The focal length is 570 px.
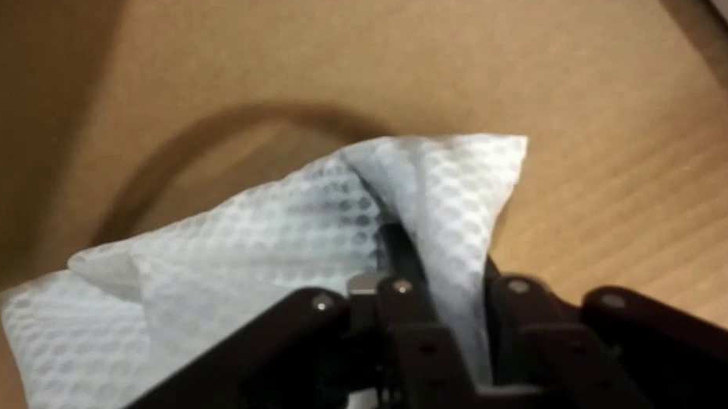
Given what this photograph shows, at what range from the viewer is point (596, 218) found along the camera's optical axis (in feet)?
0.61

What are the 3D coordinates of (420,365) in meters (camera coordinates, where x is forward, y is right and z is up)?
(0.094, 0.009, -0.026)

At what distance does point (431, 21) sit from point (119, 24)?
0.12m

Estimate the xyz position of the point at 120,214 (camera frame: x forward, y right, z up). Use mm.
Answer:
(208, -91, -4)

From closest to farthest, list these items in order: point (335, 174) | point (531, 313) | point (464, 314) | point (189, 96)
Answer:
point (531, 313)
point (464, 314)
point (335, 174)
point (189, 96)

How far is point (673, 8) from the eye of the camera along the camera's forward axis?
191 mm

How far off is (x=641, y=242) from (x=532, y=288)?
7.2cm

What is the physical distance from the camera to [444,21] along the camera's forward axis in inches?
7.83

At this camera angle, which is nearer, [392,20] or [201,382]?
[201,382]

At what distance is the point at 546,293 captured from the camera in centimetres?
12.9

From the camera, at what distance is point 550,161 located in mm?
188

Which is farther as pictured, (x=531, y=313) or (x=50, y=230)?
(x=50, y=230)

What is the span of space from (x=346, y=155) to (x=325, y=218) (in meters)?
0.02

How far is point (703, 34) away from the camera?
0.19 metres

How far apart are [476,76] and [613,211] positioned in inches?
2.43

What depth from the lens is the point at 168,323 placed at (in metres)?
0.18

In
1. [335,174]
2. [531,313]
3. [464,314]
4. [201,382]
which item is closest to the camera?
[201,382]

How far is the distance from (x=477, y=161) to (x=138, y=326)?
4.77 inches

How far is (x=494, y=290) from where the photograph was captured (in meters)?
0.13

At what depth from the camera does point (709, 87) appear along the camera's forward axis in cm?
18.7

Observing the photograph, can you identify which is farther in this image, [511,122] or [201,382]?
[511,122]

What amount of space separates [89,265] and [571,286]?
0.16 metres

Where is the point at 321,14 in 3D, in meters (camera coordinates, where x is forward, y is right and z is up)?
(0.205, -0.016, 0.068)
